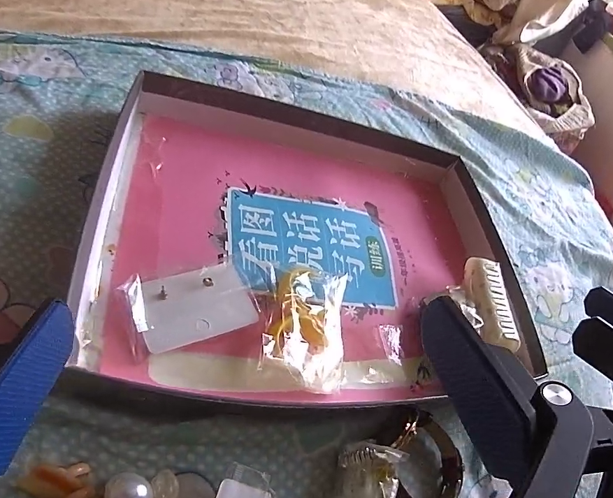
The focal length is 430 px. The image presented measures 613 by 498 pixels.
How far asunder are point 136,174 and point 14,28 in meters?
0.228

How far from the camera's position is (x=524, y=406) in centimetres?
7.4

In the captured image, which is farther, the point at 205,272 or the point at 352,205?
the point at 352,205

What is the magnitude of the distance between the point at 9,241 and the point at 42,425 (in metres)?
0.109

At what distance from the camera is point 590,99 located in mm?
1512

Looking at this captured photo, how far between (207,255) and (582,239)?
0.493m

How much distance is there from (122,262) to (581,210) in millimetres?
605

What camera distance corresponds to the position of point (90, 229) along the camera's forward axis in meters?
0.197

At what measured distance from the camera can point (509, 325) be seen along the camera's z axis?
0.278m

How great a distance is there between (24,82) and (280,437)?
12.31 inches

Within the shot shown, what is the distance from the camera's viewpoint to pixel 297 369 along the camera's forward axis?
8.66 inches

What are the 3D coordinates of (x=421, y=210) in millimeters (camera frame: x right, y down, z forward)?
(104, -32, 377)

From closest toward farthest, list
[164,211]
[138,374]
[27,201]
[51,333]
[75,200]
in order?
[51,333] < [138,374] < [27,201] < [75,200] < [164,211]

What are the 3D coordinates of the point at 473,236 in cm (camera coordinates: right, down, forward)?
(14.9, -0.7, 36.4)

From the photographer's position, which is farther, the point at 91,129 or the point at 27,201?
the point at 91,129

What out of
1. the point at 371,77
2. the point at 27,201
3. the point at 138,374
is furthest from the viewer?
the point at 371,77

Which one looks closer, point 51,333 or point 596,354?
point 51,333

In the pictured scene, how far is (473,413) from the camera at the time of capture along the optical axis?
0.292 feet

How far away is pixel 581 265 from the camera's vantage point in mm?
443

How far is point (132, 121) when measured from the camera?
0.937ft

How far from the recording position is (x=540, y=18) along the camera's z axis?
1373 mm

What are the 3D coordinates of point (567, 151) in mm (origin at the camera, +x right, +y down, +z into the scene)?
(1021, -326, 1411)

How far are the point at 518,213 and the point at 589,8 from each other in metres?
1.773
